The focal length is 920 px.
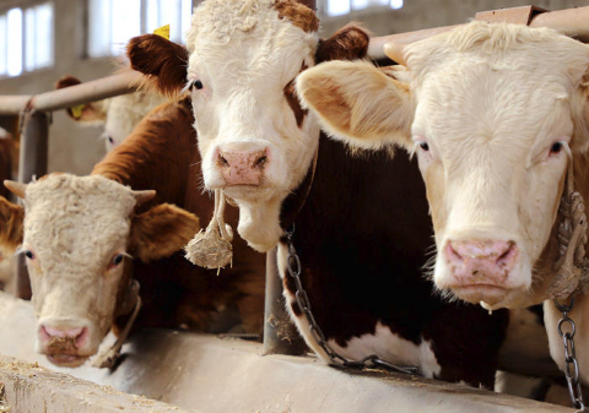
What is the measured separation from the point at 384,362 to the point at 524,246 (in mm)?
913

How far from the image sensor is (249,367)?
3.14m

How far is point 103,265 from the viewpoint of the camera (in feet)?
12.2

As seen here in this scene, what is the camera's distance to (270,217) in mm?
2880

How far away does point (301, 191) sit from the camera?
296cm

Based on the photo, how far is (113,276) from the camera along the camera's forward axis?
375cm

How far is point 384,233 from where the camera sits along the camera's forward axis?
3.06 m

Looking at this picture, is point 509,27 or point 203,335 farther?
point 203,335

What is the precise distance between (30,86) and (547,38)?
51.0 feet

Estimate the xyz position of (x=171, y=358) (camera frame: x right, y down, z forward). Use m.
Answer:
(-0.49, 0.60, 3.62)

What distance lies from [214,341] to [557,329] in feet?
4.67

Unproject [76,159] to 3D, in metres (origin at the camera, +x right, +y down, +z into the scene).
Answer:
(-3.58, -0.77, 15.14)

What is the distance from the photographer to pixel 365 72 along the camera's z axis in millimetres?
2384

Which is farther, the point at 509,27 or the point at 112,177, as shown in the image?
the point at 112,177

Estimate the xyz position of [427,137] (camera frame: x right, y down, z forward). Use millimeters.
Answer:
(315, -163, 2200)

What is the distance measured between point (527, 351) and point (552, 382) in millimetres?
478

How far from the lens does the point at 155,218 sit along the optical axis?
12.8 feet

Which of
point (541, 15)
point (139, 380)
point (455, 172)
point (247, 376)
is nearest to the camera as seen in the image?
point (455, 172)

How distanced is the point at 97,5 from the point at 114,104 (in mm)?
9862

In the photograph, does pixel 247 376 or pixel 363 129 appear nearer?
pixel 363 129

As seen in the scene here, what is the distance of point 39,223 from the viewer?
370 centimetres

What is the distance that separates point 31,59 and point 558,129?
16.5 m

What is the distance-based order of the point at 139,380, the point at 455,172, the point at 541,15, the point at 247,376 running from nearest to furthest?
1. the point at 455,172
2. the point at 541,15
3. the point at 247,376
4. the point at 139,380
